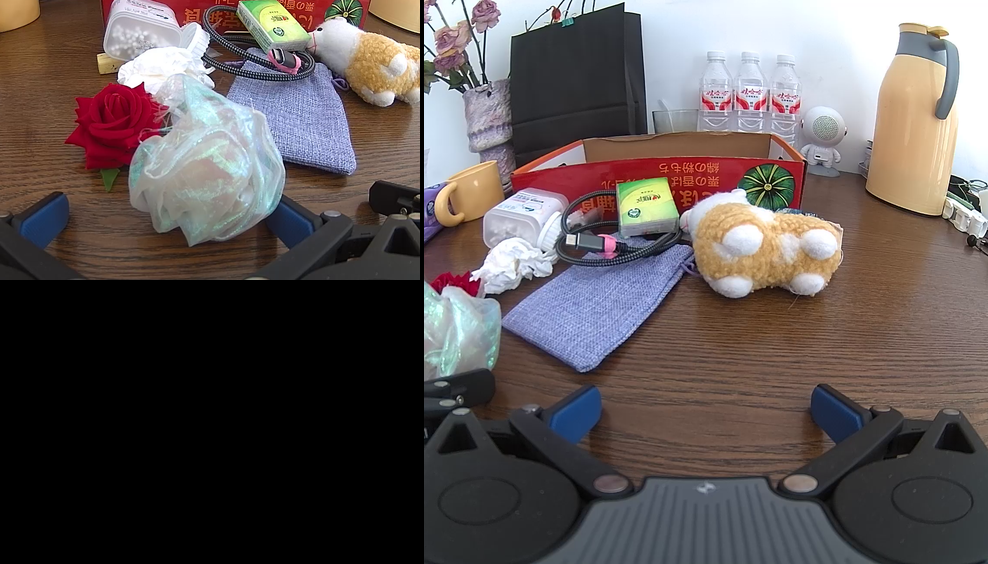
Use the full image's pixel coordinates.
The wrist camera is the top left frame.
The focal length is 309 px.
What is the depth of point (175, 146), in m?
0.107
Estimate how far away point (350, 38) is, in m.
0.233
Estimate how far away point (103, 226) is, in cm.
14.7
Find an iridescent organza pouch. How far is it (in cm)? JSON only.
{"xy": [207, 167], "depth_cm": 10.3}
